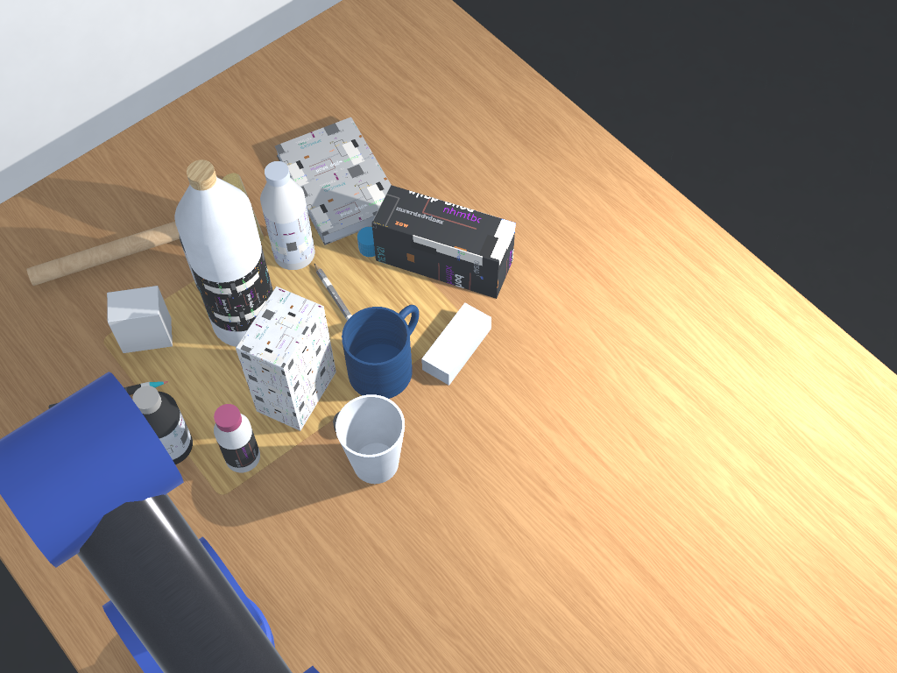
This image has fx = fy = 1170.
From the lens, the cap at 366,242 is about 1.57 meters away.
Seen from the camera, of point 52,152 and the box at 443,241 the further one is point 52,152.
From the look of it, point 180,491 is 1.42 meters from the camera.
Measured from the camera, point 272,345 is 1.34 meters away.
Along the camera's viewing axis, point 150,156 is 1.68 meters out.
The camera is separated from point 261,111 by 1.72 meters.
The image puts point 112,302 at a depth of 1.46 meters.
